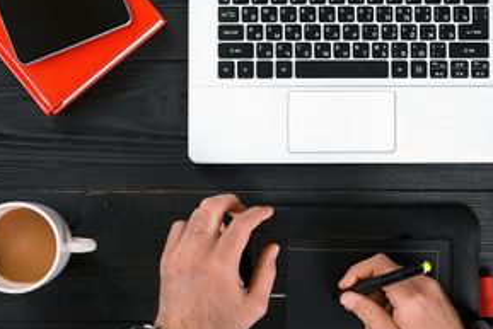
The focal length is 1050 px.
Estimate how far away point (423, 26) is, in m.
1.04
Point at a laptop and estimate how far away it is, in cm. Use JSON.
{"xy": [353, 16], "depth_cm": 104.3}
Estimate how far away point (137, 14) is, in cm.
105.5
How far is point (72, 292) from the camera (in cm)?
105.0
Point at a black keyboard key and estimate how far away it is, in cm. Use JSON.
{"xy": [342, 69], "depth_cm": 104.2}
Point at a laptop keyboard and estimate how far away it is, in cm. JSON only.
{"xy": [355, 26], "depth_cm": 104.2}
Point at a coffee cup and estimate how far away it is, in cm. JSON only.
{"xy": [23, 246], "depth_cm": 101.5}
